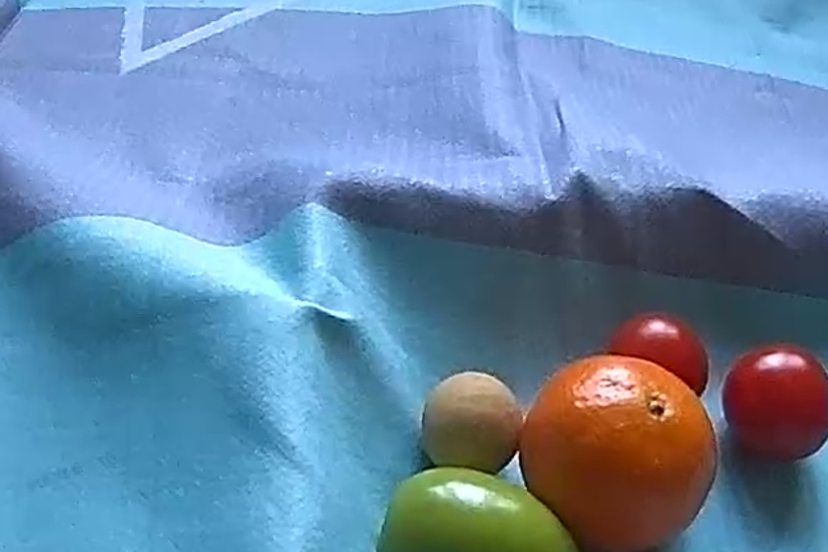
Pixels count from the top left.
If a bug swapped left and right in a detector, which object would it wrongly call the right one, the green fruit at (465,543) or the orange at (619,448)?
the green fruit
Does a tool sliding straight from the green fruit at (465,543) to the orange at (619,448) move toward the image's left edge?
no
